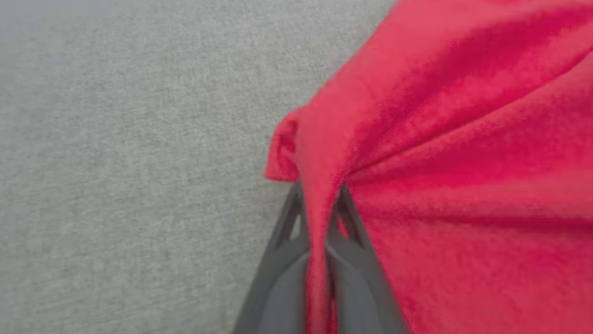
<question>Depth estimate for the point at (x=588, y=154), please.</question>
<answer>Approximately 0.133 m.</answer>
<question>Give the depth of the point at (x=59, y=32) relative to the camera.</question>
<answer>Roughly 0.229 m from the viewpoint.</answer>
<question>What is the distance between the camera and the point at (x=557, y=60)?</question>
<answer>It's about 0.148 m away.</answer>
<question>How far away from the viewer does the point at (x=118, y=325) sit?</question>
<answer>It's about 0.124 m away.</answer>
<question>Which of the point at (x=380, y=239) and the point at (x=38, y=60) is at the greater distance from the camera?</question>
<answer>It's the point at (x=38, y=60).</answer>
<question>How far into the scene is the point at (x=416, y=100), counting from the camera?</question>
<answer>It's about 0.135 m away.</answer>
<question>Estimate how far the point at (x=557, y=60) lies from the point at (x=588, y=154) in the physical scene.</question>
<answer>Straight line: 0.044 m.</answer>
